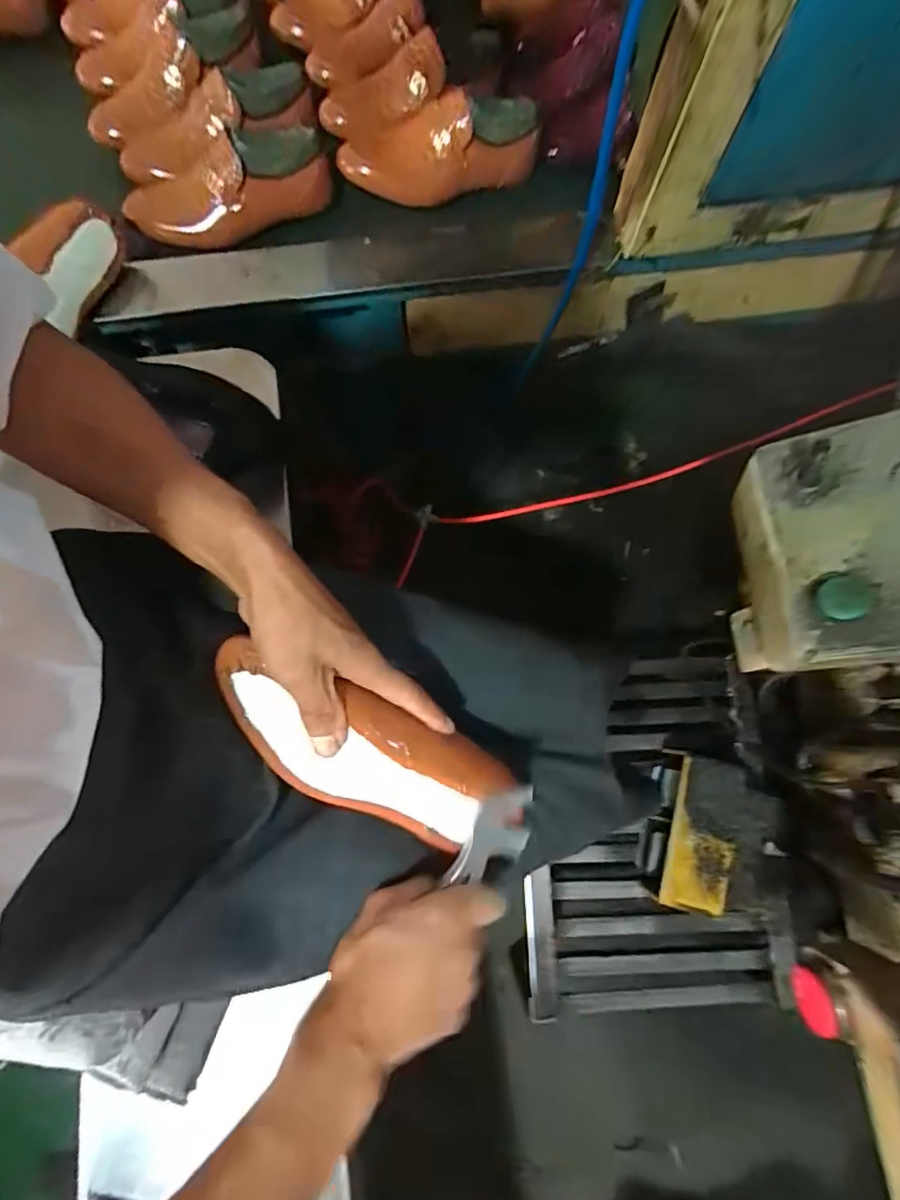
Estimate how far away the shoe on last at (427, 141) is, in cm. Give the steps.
Opposite edges: (337, 169), (537, 115)
True size ≈ 26.3 cm
Apparent size = √((537 − 337)² + (169 − 115)²) = 207 px
Focal length ≈ 540 px
Distance from the camera = focal length × true size / apparent size = 540 × 26.3 / 207 = 68.6 cm
